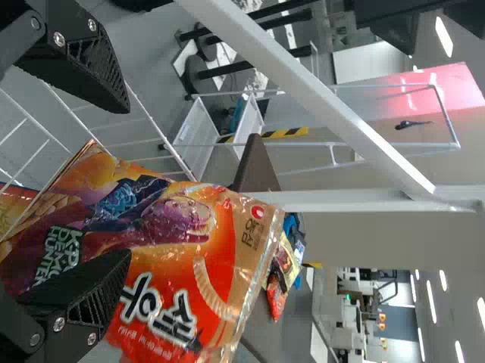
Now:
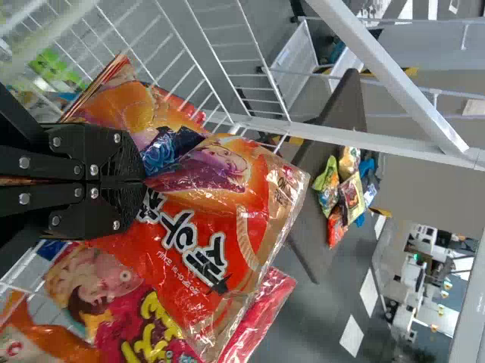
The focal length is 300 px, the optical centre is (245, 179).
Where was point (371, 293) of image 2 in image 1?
[321, 348]
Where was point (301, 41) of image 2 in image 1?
[199, 115]
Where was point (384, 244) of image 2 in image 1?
[319, 294]
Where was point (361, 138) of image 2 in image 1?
[305, 205]
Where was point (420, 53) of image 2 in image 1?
[306, 114]
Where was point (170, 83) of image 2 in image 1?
hidden
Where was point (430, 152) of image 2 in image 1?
[395, 207]
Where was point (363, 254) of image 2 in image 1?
[303, 310]
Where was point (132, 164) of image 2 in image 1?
moved
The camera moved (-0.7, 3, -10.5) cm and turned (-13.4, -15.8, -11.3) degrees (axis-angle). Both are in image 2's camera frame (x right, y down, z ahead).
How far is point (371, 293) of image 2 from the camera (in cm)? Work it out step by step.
In image 1: (321, 348)
Lens distortion: small
Without the rotation = (321, 348) rotated by (13.4, 15.8, 11.3) degrees = (375, 295)
Parallax in x = 375 - 371 = 4 px, too small to triangulate
Depth ≈ 604.5 cm
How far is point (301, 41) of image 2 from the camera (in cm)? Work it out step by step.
In image 1: (199, 115)
Lens distortion: small
Without the rotation = (199, 115) rotated by (13.4, 15.8, 11.3) degrees = (304, 36)
Parallax in y = 36 - 41 = -5 px, too small to triangulate
Depth ≈ 208.6 cm
